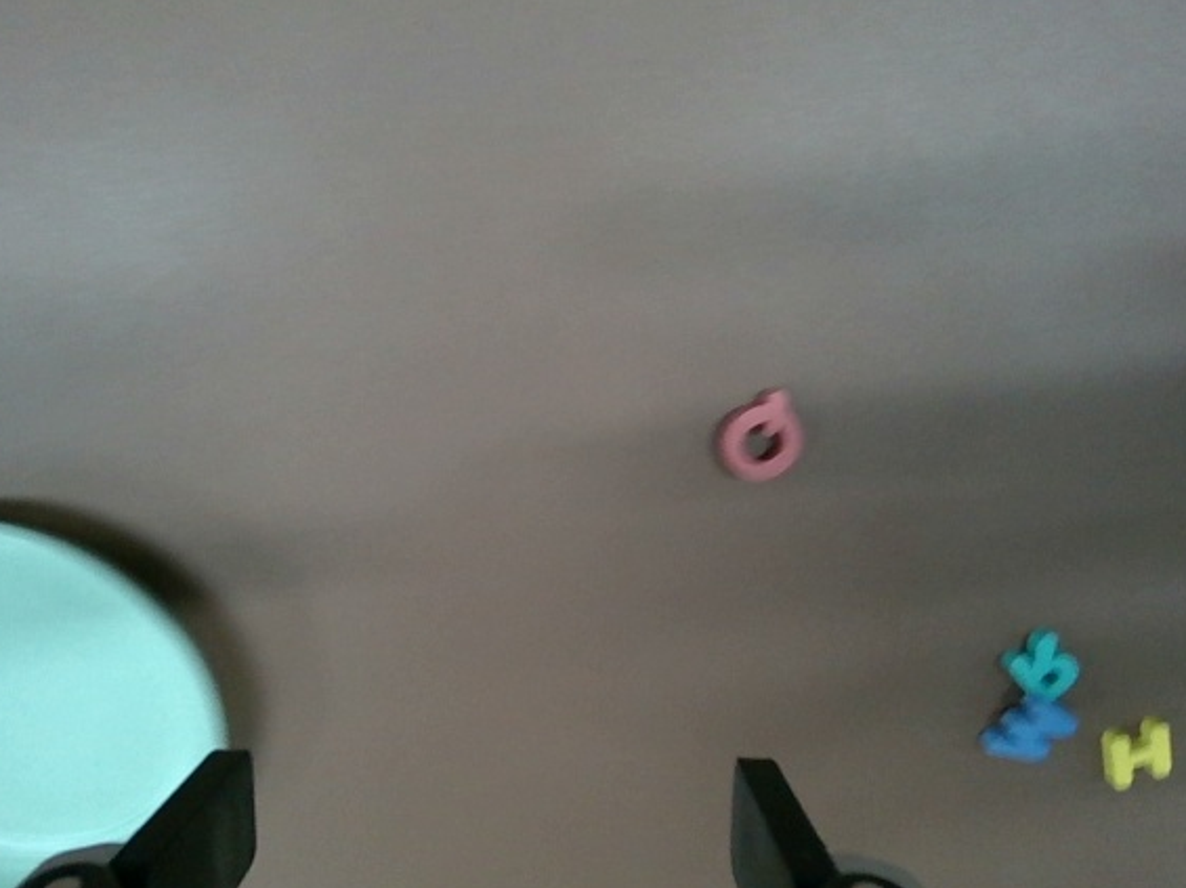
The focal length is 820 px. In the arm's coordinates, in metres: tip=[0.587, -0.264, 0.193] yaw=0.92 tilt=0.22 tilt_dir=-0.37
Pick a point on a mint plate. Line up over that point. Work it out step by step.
Mint plate: at (15, 691)
Going straight down, the gripper lands at: (493, 500)
Gap right in the image ≈ -0.219 m
Gap up in the image ≈ -0.082 m
Image right, in the arm's axes = (cos(yaw), sin(yaw)) = (cos(0.92), sin(0.92)) = (0.606, 0.796)
Image up, in the arm's axes = (-sin(yaw), cos(yaw)) = (-0.796, 0.606)
Move = gap right × image right + gap up × image up = -0.219 × (0.606, 0.796) + (-0.082) × (-0.796, 0.606) = (-0.067, -0.224) m
Goal = tip + move = (0.587, -0.264) + (-0.067, -0.224) = (0.520, -0.488) m
Length of the move = √((-0.067)² + (-0.224)²) = 0.234 m
Lined up to begin with (within 0.02 m)? 0.234 ≥ 0.02, so no
